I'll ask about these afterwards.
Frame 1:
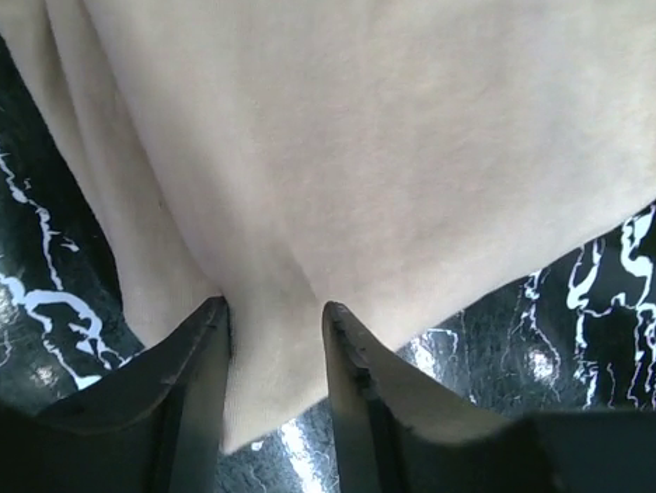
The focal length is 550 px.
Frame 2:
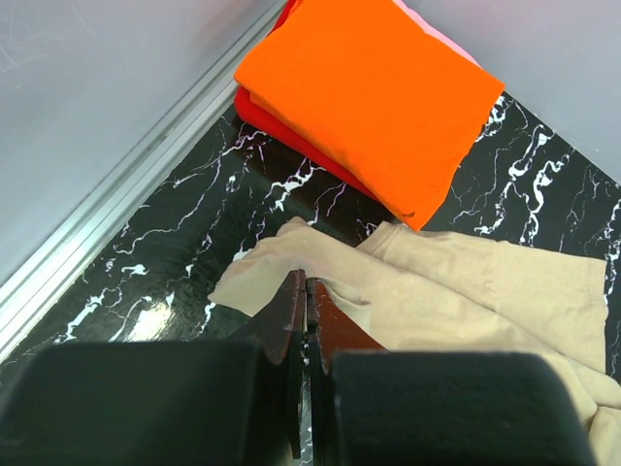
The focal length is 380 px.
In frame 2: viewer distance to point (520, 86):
50.6 cm.
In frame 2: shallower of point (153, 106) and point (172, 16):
Point (172, 16).
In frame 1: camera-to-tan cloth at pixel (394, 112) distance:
16.6 cm.
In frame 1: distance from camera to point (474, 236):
18.3 cm.
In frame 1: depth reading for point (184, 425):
9.0 cm.
